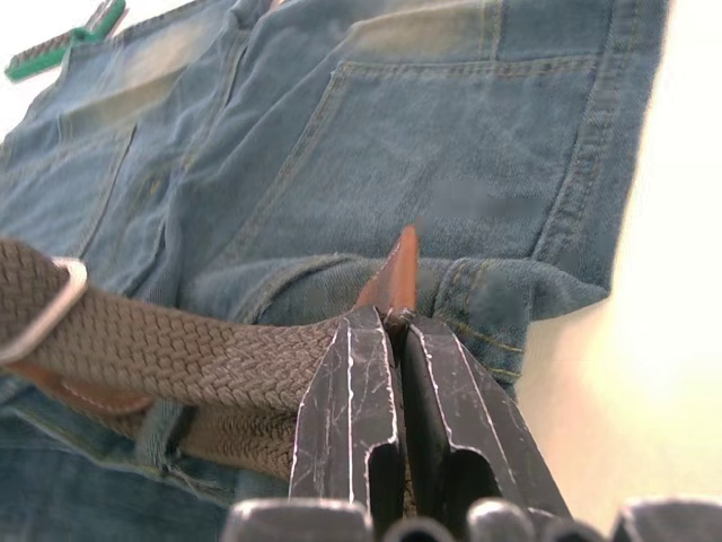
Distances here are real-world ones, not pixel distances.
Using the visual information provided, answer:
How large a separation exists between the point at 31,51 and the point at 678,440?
27.50 inches

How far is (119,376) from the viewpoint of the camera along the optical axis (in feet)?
0.429

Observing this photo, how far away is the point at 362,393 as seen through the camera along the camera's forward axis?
0.067m

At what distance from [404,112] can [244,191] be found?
0.092m

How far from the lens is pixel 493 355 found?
131mm

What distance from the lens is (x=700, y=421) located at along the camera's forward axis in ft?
0.378

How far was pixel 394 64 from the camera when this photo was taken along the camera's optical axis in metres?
0.246

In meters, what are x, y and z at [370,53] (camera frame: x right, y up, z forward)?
(0.003, 0.127, 0.258)

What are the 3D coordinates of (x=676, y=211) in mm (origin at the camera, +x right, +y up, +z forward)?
(107, 20, 150)

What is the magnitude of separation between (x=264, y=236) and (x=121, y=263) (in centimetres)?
8.6

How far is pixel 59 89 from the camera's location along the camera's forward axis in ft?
1.454

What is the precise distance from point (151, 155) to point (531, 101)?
0.231 m

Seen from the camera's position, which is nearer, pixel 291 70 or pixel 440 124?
pixel 440 124

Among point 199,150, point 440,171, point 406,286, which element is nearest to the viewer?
point 406,286

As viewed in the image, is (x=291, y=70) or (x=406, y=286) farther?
(x=291, y=70)

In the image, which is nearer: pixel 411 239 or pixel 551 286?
pixel 411 239

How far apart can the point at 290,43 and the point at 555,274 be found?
24.1 cm

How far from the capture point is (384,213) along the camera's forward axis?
19.1 centimetres

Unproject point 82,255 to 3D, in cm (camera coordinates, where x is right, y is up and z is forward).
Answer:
(-16.4, 0.8, 25.3)

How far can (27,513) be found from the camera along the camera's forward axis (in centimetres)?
17.2

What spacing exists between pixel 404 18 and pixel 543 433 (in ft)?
0.814

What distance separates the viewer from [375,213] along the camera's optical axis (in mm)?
193

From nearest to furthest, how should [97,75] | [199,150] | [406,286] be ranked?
1. [406,286]
2. [199,150]
3. [97,75]
